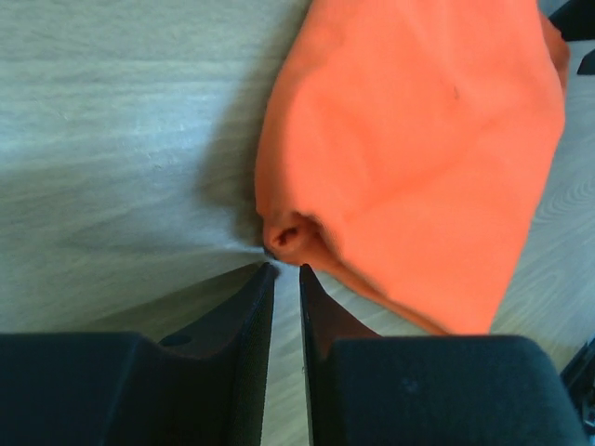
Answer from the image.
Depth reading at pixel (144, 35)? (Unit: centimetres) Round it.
It's about 12cm away.
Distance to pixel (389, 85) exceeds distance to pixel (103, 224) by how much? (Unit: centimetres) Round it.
Around 3cm deeper.
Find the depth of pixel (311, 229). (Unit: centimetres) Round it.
Close to 14cm.
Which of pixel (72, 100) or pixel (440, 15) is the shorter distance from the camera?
Looks like pixel (72, 100).
